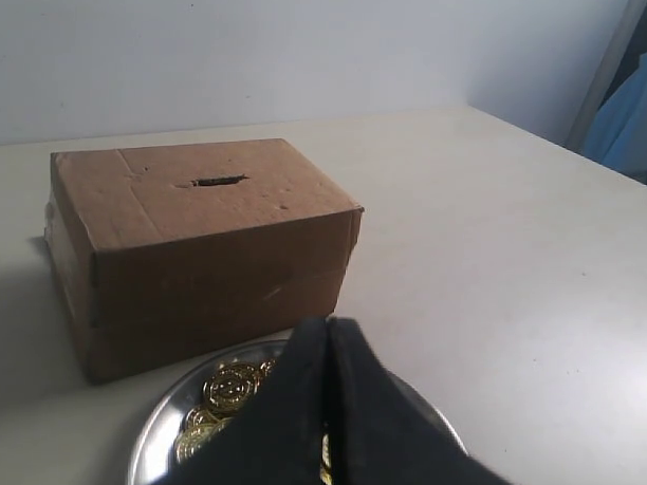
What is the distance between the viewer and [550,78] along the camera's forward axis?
1.170 m

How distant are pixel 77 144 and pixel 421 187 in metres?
0.431

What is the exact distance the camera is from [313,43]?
29.54 inches

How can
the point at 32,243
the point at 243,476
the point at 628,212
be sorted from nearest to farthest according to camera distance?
the point at 243,476 < the point at 32,243 < the point at 628,212

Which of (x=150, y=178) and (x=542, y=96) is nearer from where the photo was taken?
(x=150, y=178)

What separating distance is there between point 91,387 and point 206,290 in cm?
9.5

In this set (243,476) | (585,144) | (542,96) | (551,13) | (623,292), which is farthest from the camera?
(585,144)

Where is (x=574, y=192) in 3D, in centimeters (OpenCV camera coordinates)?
(36.8, -7.3, 76.3)

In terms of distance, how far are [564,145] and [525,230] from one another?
913 mm

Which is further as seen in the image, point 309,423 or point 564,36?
point 564,36

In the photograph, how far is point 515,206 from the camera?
2.250ft

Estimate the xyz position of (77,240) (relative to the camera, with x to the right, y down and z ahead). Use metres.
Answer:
(-0.149, -0.002, 0.319)

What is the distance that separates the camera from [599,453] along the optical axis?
36.9cm

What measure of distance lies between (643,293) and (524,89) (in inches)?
27.71

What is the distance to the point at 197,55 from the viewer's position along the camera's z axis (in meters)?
0.663

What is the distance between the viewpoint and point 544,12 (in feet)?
3.326

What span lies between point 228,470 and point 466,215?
610 millimetres

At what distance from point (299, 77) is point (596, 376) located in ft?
1.824

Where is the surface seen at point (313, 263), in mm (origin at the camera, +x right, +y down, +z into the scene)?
(-8, 16, 392)

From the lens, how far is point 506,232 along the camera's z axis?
0.621 m

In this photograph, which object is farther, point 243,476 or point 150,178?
point 150,178

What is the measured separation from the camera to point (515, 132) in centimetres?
96.3

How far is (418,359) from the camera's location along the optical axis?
41.6 cm
